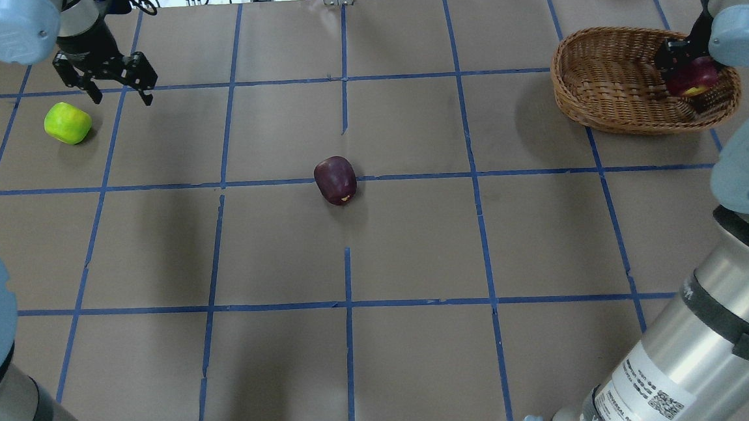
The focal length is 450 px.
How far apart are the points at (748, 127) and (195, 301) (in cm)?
76.6
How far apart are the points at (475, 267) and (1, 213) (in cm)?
91.8
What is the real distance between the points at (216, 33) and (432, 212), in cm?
64.2
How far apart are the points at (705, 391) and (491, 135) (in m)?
0.597
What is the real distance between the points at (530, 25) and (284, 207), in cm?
67.9
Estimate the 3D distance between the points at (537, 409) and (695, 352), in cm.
39.3
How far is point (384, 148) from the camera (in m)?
0.906
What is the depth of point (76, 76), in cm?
74.4
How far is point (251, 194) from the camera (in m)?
0.881
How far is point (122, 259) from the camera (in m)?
0.838
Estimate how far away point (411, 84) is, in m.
0.964
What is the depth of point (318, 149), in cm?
91.3
